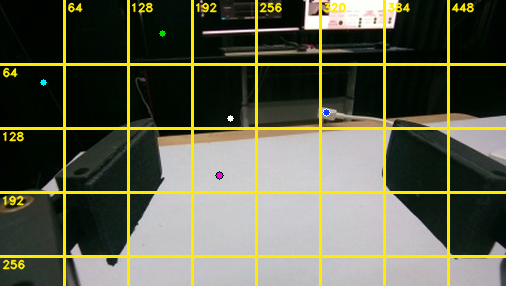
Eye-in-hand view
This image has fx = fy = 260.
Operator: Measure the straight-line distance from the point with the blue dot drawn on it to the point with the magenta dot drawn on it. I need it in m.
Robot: 0.30 metres
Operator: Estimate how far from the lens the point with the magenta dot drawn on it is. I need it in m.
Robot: 0.33 metres
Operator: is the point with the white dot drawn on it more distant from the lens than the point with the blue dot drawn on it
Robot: yep
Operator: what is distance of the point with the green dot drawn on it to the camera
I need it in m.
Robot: 1.96 metres
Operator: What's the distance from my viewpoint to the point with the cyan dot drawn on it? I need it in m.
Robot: 1.16 metres
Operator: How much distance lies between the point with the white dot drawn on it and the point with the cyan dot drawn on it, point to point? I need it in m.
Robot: 1.26 metres
